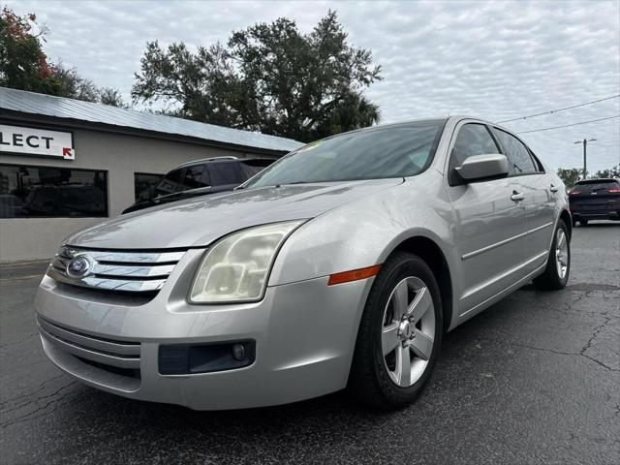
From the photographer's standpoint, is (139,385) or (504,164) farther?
(504,164)

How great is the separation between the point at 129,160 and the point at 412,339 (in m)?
10.3

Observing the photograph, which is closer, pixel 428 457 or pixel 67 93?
pixel 428 457

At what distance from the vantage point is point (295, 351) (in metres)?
1.70

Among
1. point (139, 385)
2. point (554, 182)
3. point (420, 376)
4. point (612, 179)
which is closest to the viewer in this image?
point (139, 385)

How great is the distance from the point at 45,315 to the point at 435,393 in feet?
6.48

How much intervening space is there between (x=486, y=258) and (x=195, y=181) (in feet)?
18.5

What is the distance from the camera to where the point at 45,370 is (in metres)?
2.82

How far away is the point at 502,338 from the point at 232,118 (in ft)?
111

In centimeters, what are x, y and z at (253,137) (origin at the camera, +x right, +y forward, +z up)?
(-226, 1727, 380)

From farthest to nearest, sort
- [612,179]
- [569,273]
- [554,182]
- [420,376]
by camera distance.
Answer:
[612,179]
[569,273]
[554,182]
[420,376]

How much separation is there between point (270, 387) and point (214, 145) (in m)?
11.9

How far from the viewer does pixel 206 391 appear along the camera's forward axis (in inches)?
64.4

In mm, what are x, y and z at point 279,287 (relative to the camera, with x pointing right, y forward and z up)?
(-117, 1656, -209)

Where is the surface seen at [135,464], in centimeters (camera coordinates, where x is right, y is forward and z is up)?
(-70, 174, -93)

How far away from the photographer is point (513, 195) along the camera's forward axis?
10.4ft

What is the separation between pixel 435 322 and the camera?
7.47 ft

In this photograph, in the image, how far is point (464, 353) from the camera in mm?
2832

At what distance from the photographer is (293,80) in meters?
33.5

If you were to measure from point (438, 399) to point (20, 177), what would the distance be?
9705mm

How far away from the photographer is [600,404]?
2125mm

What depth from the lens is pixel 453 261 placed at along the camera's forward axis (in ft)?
7.93
